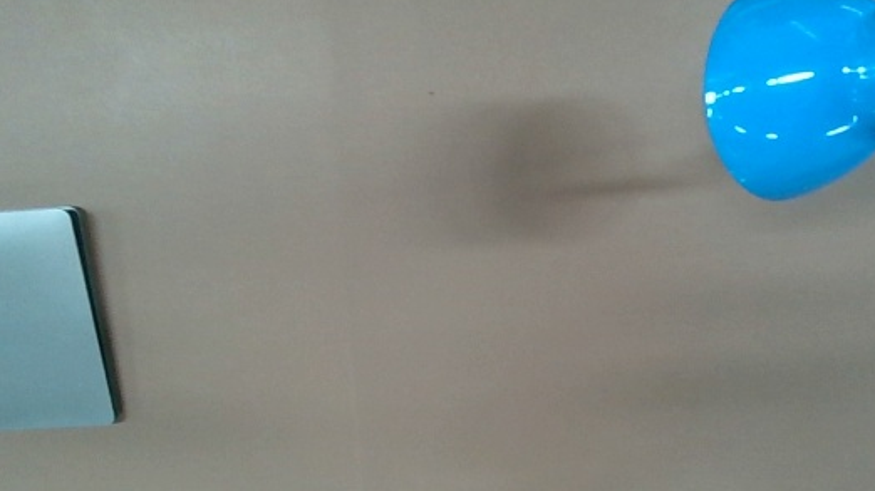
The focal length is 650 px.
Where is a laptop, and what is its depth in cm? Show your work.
Position in the image: (12, 347)
Opposite edges: (9, 211), (18, 427)
Apparent span = √((18 − 9)² + (427 − 211)²) = 216 px
Physical span ≈ 21.2 cm
Distance = focal length × physical span / apparent span = 650 × 21.2 / 216 = 63.8 cm
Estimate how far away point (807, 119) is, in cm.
32.5
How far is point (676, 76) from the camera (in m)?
0.56
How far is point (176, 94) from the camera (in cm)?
56.9
